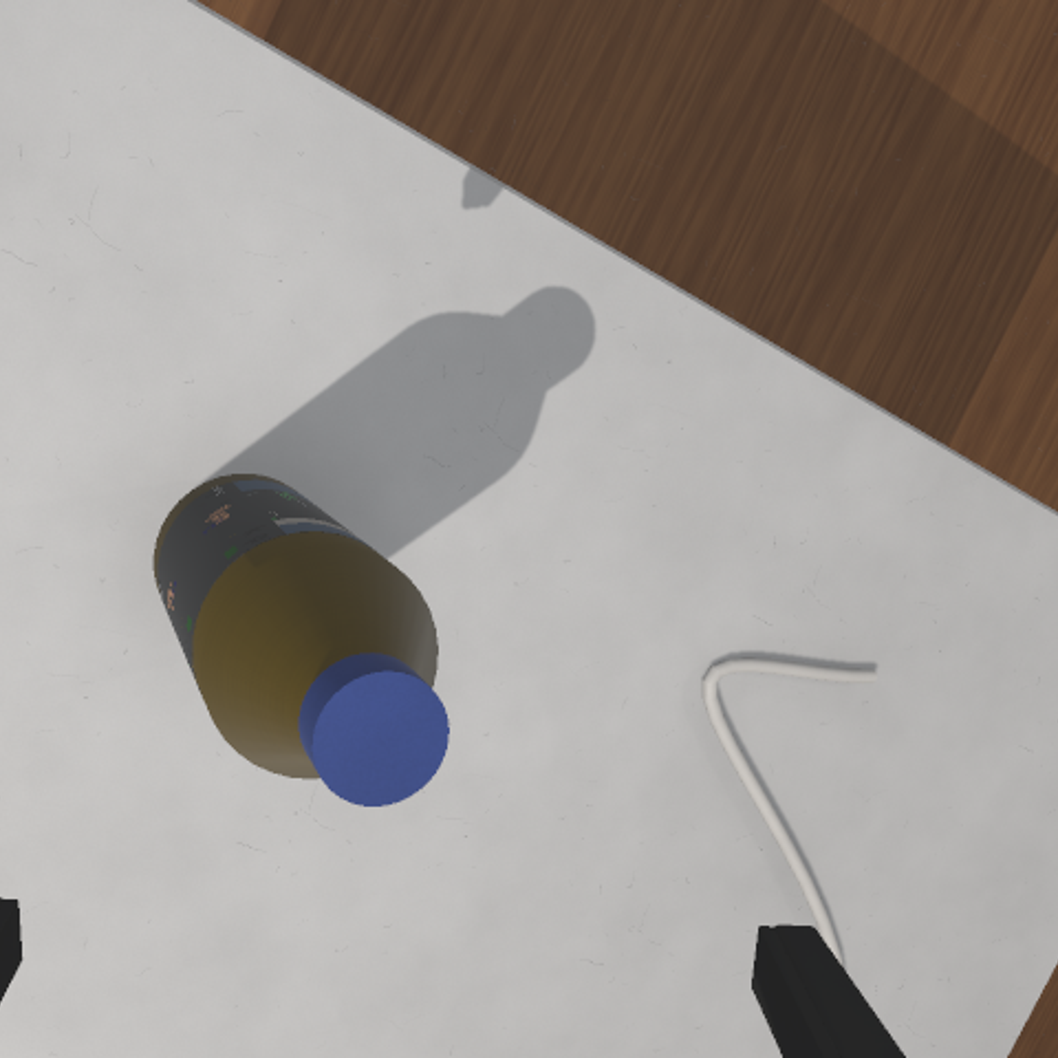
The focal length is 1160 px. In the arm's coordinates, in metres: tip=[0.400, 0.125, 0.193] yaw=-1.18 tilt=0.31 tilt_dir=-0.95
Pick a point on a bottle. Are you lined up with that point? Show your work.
Bottle: at (303, 640)
Going straight down, the gripper lands at: (226, 649)
Offset right in the image ≈ 0.014 m
Offset up in the image ≈ 0.006 m
Image right, in the arm's axes = (cos(yaw), sin(yaw)) = (cos(-1.18), sin(-1.18)) = (0.381, -0.925)
Image up, in the arm's axes = (-sin(yaw), cos(yaw)) = (0.925, 0.381)
Move = offset right × image right + offset up × image up = 0.014 × (0.381, -0.925) + 0.006 × (0.925, 0.381) = (0.011, -0.011) m
Goal = tip + move = (0.400, 0.125) + (0.011, -0.011) = (0.411, 0.114) m
Distance to move = √(0.011² + (-0.011)²) = 0.016 m
Lined up (within 0.02 m)? 0.016 < 0.02, so yes
